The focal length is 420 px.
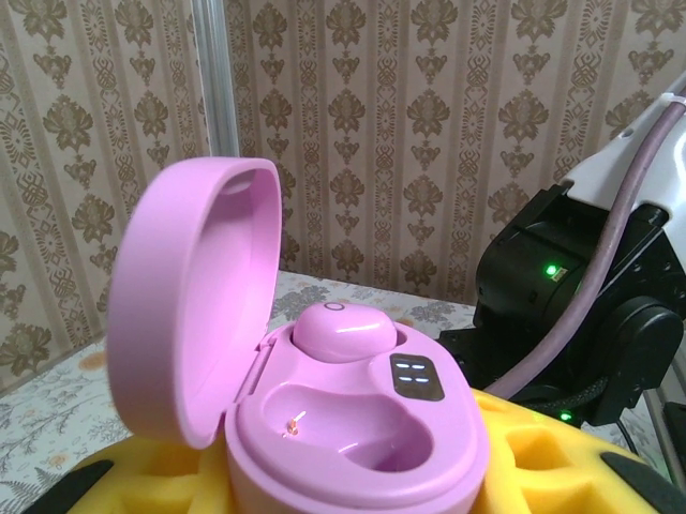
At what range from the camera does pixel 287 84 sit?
739 millimetres

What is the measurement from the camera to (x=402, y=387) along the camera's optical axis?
0.221 ft

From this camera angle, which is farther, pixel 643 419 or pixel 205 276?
pixel 643 419

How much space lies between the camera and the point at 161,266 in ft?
0.138

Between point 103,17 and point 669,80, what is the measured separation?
0.766m

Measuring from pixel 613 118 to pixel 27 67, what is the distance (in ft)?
2.495

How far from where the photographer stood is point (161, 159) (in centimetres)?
71.1

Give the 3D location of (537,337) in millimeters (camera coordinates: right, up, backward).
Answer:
(86, -36, -187)

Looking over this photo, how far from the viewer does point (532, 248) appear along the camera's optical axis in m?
0.199

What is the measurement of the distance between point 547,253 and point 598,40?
1.678 ft

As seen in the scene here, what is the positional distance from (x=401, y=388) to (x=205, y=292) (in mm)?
36

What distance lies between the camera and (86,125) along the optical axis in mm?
583

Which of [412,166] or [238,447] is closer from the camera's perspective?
[238,447]

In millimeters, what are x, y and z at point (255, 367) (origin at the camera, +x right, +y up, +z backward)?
(-16, -20, -75)

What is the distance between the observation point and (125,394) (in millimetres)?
47

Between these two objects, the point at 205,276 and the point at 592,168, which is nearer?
the point at 205,276

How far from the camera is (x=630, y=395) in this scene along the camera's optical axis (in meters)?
0.171

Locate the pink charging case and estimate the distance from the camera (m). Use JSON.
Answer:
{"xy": [364, 429], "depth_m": 0.063}
